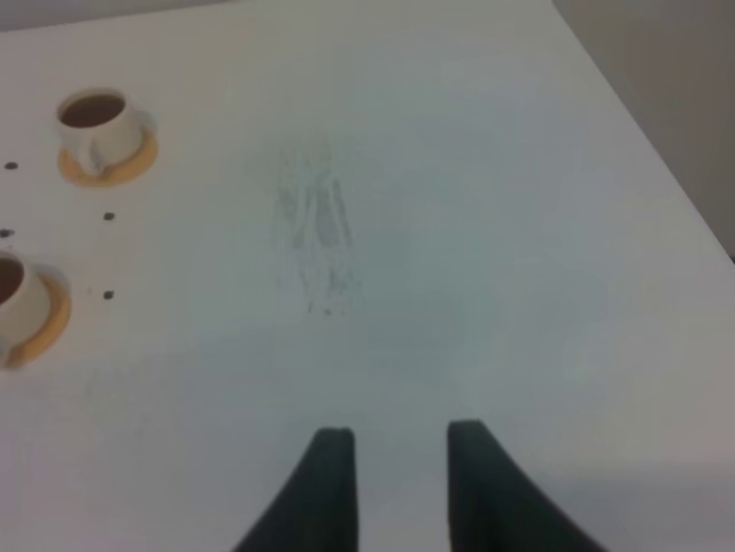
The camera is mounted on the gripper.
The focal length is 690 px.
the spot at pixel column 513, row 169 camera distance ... 17.7 in
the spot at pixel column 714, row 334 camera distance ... 14.2 in
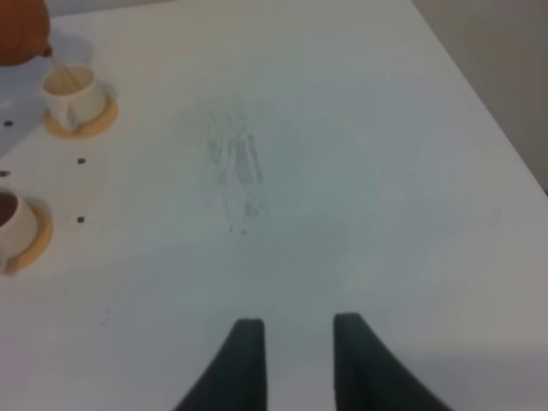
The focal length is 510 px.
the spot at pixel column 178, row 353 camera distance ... 12.6 in
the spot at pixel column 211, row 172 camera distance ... 16.6 in
